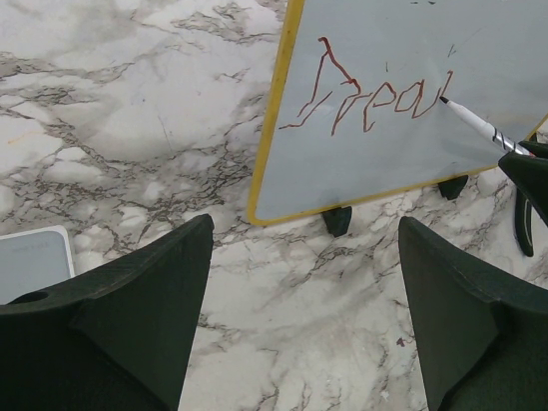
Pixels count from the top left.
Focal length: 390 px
<question>Distance, please: fingertips to the marker. Use a full sentence.</question>
<answer>The straight-line distance between the gripper tips and the marker is 166 millimeters.</answer>
<question>Would the whiteboard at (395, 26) remain out ahead of the end effector after it moves 57 millimeters forward? Return a boolean.</question>
<answer>true</answer>
<question>If the gripper moves 50 millimeters in the direction it points, is it still short of the writing, or not? Return a boolean.</question>
<answer>true</answer>
<question>Sighting down the gripper, is the whiteboard within 30 millimeters of that line? Return a boolean.</question>
<answer>false</answer>
<question>L/R offset to the writing from the tips? Use a full sentence.</question>
<answer>Laterally, the writing lies away from the gripper tips by 46 millimeters to the right.</answer>
